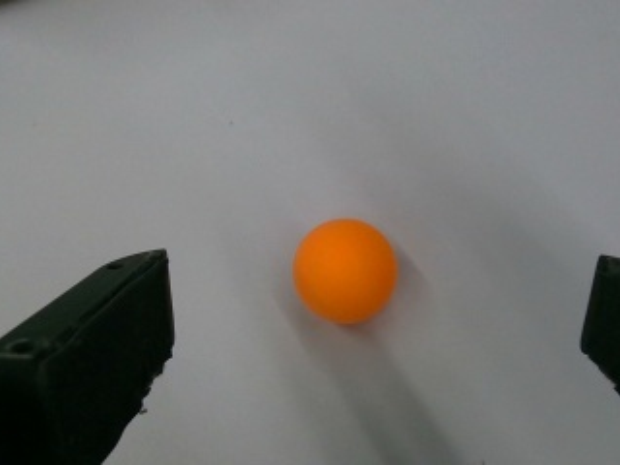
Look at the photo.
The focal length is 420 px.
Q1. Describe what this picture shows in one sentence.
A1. A small, plain orange ball sits on a pale grey-white surface between the two black fingers of a gripper.

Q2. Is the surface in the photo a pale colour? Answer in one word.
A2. Yes

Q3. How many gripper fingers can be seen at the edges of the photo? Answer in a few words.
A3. Two gripper fingers

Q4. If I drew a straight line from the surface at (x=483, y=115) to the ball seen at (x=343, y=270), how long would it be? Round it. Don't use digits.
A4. Twelve centimetres.

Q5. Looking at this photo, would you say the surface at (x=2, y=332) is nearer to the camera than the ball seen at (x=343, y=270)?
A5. No.

